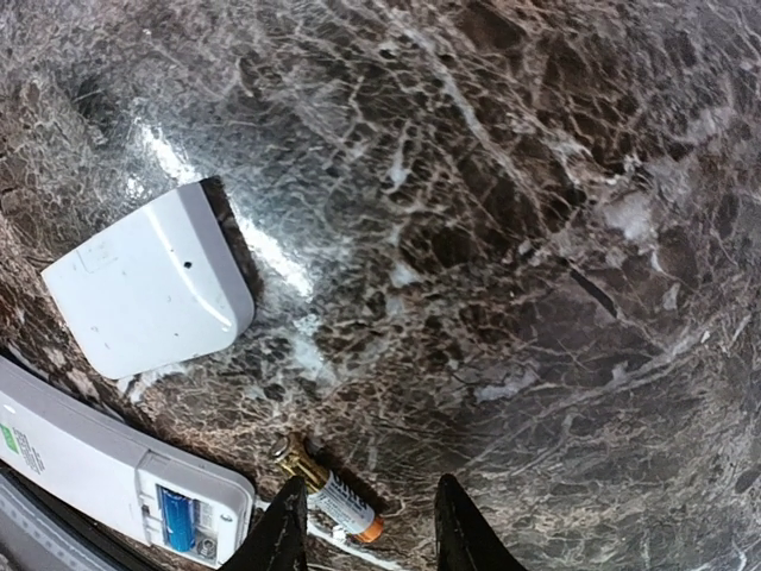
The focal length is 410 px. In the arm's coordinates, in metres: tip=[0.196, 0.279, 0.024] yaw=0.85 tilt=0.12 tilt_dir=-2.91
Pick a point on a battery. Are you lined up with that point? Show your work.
Battery: at (331, 494)
Going straight down, the gripper lands at: (375, 458)
Gap right in the picture ~ -0.011 m
Gap up in the picture ~ -0.007 m
Picture right, in the arm's axes = (cos(yaw), sin(yaw)) = (cos(0.85), sin(0.85)) = (0.660, 0.751)
Picture up, in the arm's axes = (-sin(yaw), cos(yaw)) = (-0.751, 0.660)
Move = gap right * picture right + gap up * picture up = -0.011 * (0.660, 0.751) + (-0.007) * (-0.751, 0.660) = (-0.002, -0.013) m
New position = tip + move = (0.196, 0.279) + (-0.002, -0.013) = (0.194, 0.266) m
Length of the move = sqrt((-0.002)**2 + (-0.013)**2) = 0.013 m
Lined up (within 0.02 m)? 0.013 < 0.02, so yes
